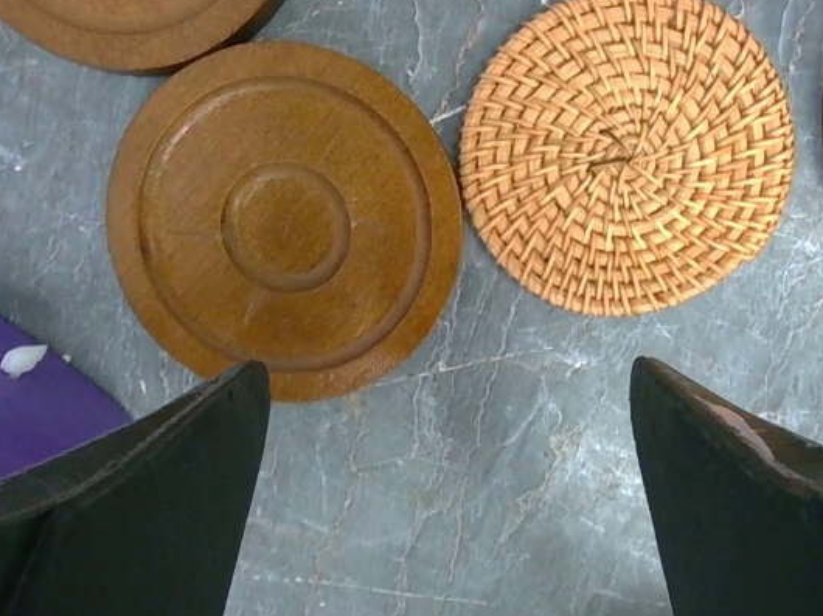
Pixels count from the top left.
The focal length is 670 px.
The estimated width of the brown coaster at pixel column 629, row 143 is 10 cm.
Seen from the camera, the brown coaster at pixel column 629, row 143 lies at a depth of 20 cm.
